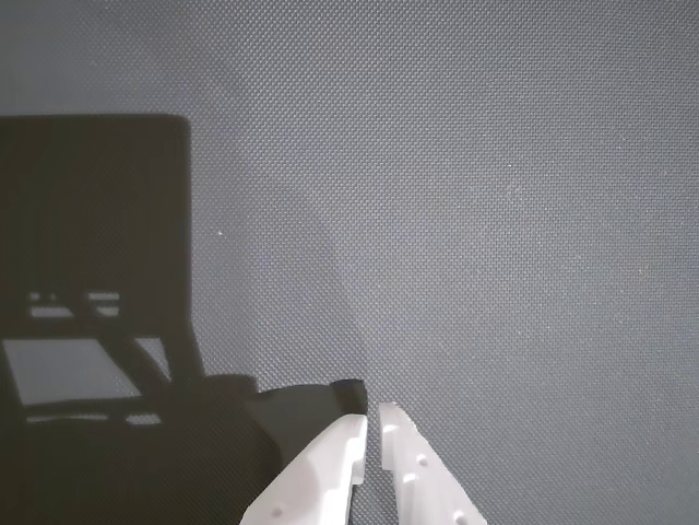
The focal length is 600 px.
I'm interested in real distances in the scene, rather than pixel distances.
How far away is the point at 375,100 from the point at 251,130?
1.11 inches

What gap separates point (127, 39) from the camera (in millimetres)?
124

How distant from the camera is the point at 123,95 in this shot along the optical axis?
0.408 ft

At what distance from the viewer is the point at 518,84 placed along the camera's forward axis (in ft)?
0.434

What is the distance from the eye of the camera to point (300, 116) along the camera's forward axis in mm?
129

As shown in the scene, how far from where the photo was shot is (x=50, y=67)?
122 millimetres

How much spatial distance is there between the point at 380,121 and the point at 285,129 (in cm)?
2.1

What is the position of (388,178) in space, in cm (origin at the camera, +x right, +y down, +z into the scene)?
(-0.1, -1.7, 13.1)

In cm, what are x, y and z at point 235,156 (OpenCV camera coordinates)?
(-3.5, -2.3, 12.7)

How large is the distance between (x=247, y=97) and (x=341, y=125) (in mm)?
22

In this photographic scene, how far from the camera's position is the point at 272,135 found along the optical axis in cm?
12.8

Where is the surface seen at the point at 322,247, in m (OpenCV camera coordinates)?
(-0.015, -0.002, 0.130)

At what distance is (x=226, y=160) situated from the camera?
127 millimetres

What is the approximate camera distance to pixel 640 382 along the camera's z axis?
138mm

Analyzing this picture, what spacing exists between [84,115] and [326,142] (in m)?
0.061

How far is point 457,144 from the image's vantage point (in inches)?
5.18

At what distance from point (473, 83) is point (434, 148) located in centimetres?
1.8

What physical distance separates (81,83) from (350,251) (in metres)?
0.080
